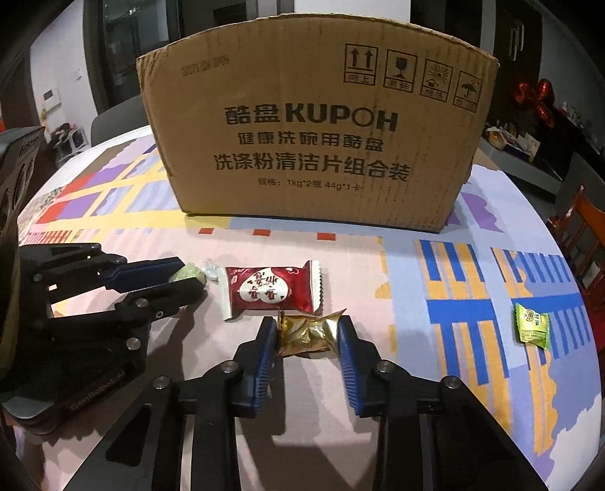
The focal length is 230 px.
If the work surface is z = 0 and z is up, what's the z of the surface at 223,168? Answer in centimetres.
about 5.1 cm
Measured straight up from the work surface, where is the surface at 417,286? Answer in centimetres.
about 0.0 cm
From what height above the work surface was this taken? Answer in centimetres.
about 12.7 cm
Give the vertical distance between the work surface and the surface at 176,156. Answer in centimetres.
about 6.5 cm
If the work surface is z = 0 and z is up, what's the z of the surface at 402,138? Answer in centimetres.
about 8.0 cm
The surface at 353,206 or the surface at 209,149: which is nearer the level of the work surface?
the surface at 353,206
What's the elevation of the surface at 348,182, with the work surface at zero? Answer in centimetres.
about 4.2 cm
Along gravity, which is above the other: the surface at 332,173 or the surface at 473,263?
the surface at 332,173
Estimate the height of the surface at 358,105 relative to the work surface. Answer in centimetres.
about 9.7 cm
